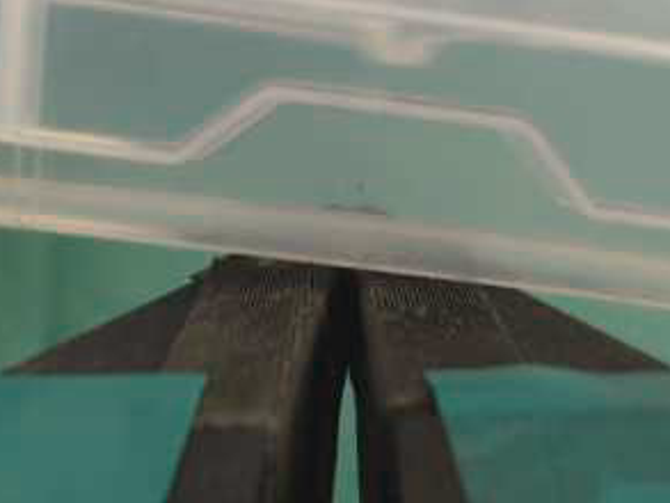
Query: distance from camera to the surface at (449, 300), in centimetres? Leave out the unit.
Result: 11.5
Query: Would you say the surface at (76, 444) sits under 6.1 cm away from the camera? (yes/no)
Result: No
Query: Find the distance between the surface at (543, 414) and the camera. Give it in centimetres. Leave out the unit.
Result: 8.8
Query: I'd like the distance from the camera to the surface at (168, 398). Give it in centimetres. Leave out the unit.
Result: 8.9
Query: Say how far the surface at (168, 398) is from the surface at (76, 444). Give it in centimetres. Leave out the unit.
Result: 0.8
